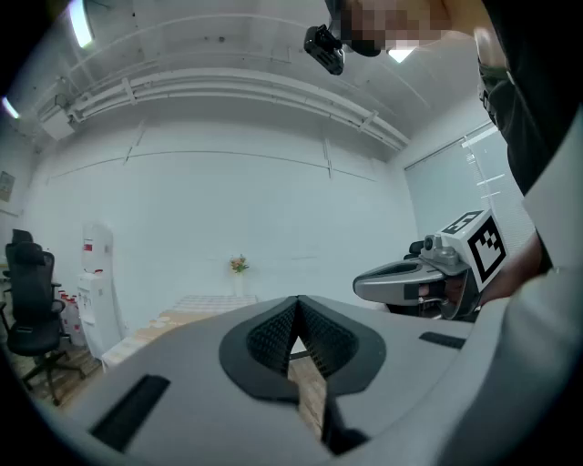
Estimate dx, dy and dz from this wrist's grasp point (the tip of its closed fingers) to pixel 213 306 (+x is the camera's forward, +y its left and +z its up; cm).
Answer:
(68.9, 55.2, -45.6)

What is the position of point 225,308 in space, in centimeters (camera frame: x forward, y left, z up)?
(77.4, 44.0, -50.1)

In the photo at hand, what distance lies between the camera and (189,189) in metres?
1.072

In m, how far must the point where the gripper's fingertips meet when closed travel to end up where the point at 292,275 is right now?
1.191

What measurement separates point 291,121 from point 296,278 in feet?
6.313

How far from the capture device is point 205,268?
1.034 m

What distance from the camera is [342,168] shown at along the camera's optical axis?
5.378 feet

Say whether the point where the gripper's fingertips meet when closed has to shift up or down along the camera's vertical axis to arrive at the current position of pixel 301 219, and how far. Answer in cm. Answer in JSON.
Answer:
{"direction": "up", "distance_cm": 17.4}

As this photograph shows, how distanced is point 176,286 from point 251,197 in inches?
41.44

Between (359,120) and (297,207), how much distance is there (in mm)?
1385

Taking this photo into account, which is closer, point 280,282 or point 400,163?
point 280,282

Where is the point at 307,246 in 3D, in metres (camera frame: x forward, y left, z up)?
(1.335, -0.138, -0.140)

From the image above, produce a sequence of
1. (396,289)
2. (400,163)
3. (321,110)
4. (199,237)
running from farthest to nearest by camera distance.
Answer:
(400,163) > (321,110) > (199,237) > (396,289)

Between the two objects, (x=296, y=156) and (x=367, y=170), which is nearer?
(x=296, y=156)

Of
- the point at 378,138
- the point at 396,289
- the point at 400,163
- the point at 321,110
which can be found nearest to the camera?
the point at 396,289

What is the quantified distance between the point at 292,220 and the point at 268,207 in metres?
0.269

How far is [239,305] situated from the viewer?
0.856 metres

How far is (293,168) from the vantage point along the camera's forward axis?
142.0 centimetres

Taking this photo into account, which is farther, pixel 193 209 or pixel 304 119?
pixel 304 119

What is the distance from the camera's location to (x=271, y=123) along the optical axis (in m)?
1.435

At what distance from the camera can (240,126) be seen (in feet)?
4.306

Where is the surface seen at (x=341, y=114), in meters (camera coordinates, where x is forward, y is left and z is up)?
(1.263, -0.553, 1.369)

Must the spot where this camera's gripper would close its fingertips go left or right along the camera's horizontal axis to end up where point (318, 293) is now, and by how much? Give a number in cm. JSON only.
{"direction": "right", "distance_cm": 24.1}

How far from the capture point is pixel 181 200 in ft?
3.404

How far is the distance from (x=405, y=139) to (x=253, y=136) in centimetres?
215.3

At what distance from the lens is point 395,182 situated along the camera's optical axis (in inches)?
74.53

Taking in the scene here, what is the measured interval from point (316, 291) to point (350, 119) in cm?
199.7
